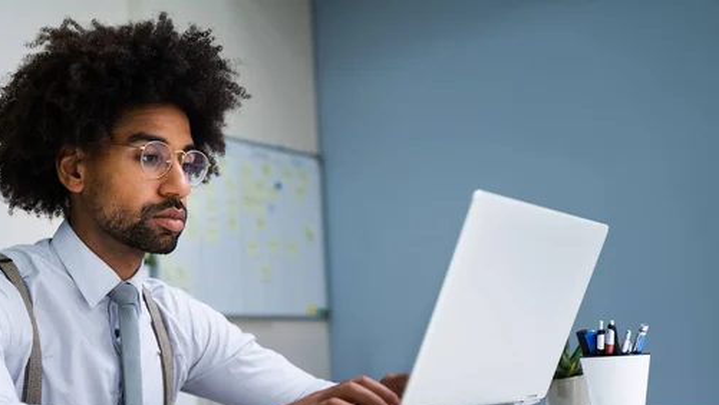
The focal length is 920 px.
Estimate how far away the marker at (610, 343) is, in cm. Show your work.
Opposite edges: (610, 328), (609, 355)
True size across the view: about 4.1 cm
Size in the image = sqrt((610 - 609)^2 + (355 - 328)^2) = 27 px
Depth = focal length * true size / size in the image = 920 * 4.1 / 27 = 139.7 cm
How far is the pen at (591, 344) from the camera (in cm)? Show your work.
Opposite edges: (590, 329), (590, 355)
True size across the view: about 3.9 cm
Size in the image = 355 - 329 = 26 px
Depth = focal length * true size / size in the image = 920 * 3.9 / 26 = 138.0 cm
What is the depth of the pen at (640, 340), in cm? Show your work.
Opposite edges: (645, 323), (636, 353)
True size across the view: about 4.8 cm
Size in the image = sqrt((645 - 636)^2 + (353 - 323)^2) = 31 px
Depth = focal length * true size / size in the image = 920 * 4.8 / 31 = 142.5 cm
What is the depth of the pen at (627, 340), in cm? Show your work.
Opposite edges: (627, 330), (626, 354)
True size across the view: about 3.6 cm
Size in the image = sqrt((627 - 626)^2 + (354 - 330)^2) = 24 px
Depth = focal length * true size / size in the image = 920 * 3.6 / 24 = 138.0 cm
